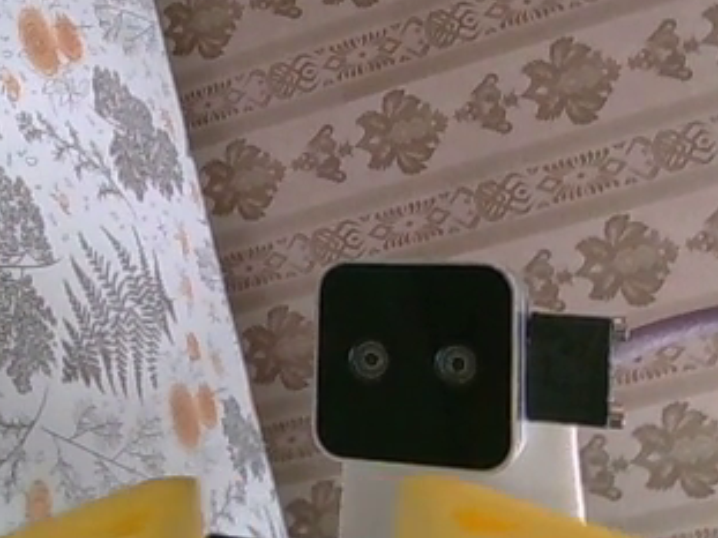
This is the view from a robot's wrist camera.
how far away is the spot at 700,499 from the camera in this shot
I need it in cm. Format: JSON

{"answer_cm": 68.2}

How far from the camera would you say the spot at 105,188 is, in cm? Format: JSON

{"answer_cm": 52.2}

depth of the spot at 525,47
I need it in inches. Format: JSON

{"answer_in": 27.5}

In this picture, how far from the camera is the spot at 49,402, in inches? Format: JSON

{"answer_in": 16.1}

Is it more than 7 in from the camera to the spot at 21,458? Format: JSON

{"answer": true}

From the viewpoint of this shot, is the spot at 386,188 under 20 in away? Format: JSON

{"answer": false}

